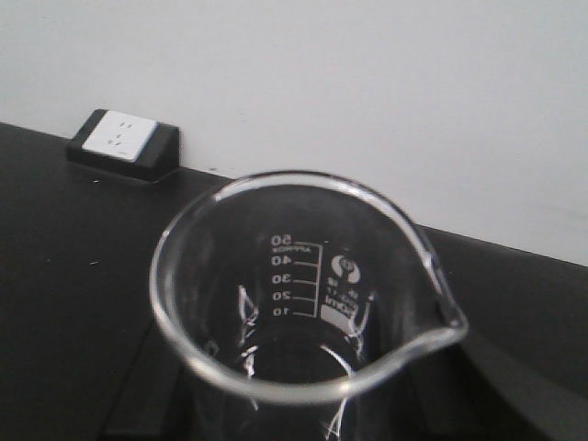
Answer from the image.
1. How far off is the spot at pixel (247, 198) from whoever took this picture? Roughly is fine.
12 centimetres.
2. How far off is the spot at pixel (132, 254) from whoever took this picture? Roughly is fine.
51 centimetres.
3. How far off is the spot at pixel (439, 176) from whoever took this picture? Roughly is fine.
65 centimetres.
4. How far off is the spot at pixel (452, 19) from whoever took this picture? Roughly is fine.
57 centimetres.
